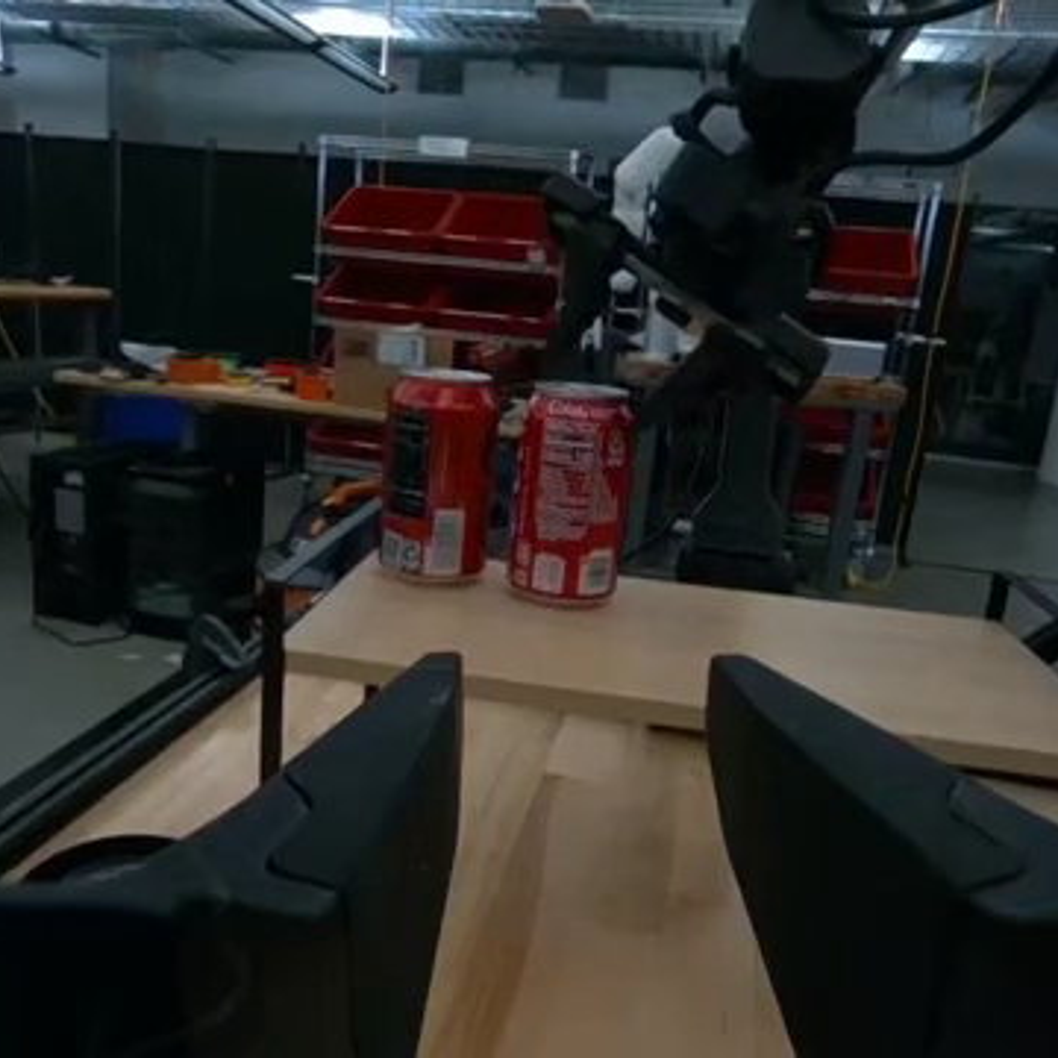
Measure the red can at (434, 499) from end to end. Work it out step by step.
True size ~ 12.1 cm
Endpoints: (426, 580), (447, 372)
Apparent size = sqrt((447 - 426)**2 + (580 - 372)**2) = 209 px
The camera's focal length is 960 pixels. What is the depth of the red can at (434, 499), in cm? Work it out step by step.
Depth = focal length * true size / apparent size = 960 * 12.1 / 209 = 55.6 cm
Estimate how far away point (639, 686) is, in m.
0.449
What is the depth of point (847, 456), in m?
2.681
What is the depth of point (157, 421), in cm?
328.8
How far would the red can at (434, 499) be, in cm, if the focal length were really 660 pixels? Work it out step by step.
Depth = focal length * true size / apparent size = 660 * 12.1 / 209 = 38.2 cm
